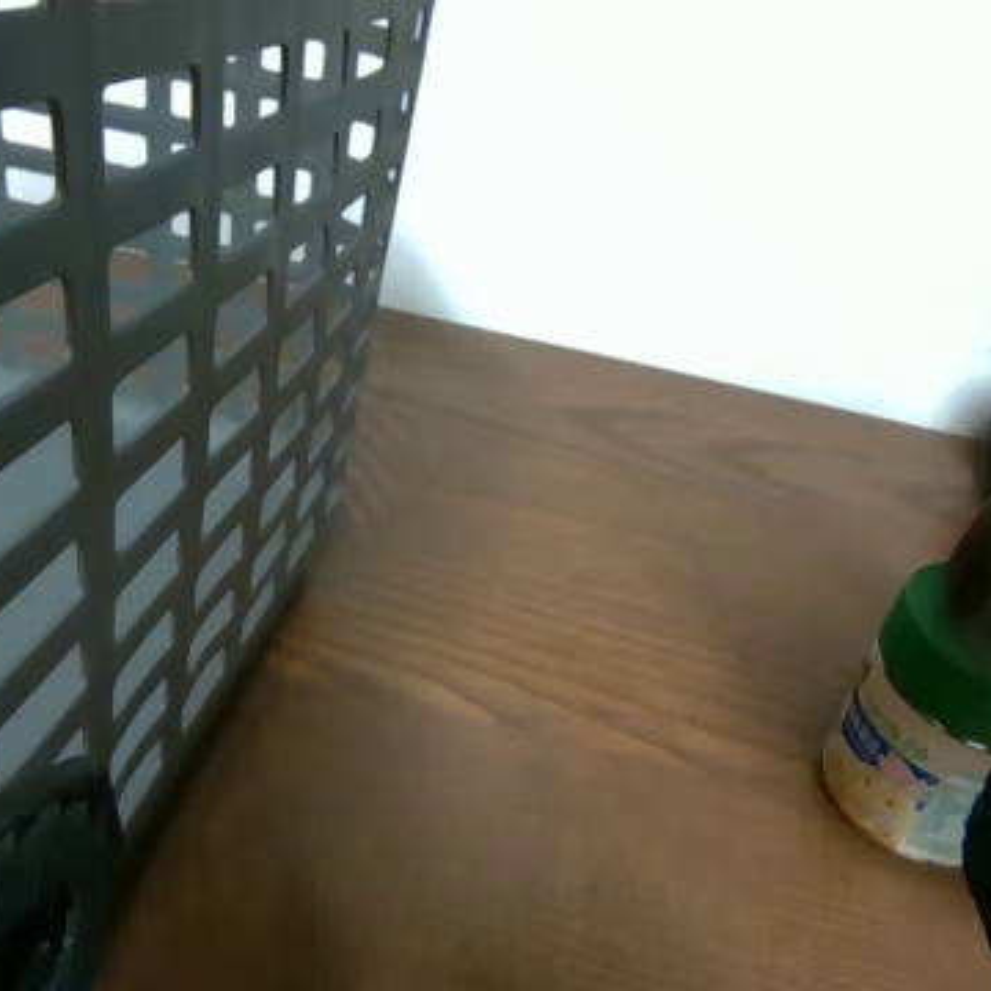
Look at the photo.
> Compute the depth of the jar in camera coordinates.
0.274 m
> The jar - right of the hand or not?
yes
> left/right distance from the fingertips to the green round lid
0.122 m right
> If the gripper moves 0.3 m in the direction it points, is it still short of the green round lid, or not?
no
